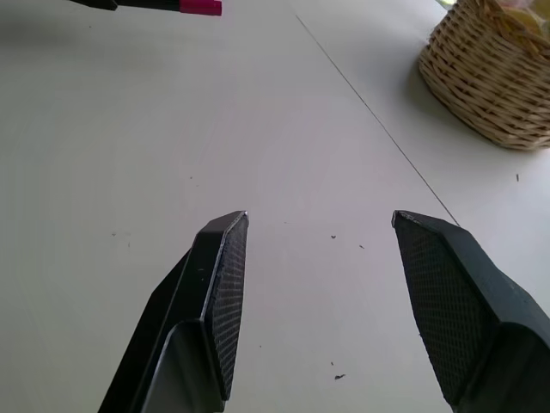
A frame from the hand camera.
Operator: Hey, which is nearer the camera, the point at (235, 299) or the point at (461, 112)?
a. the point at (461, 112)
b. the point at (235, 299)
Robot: b
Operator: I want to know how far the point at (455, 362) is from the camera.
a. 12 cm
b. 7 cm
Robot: b
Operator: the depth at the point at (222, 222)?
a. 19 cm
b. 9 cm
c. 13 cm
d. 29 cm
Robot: b
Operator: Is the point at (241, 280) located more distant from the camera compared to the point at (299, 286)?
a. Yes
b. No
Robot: b
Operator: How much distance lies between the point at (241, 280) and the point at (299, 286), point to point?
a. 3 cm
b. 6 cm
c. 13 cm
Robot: c
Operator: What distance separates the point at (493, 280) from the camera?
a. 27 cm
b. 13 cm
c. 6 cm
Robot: c
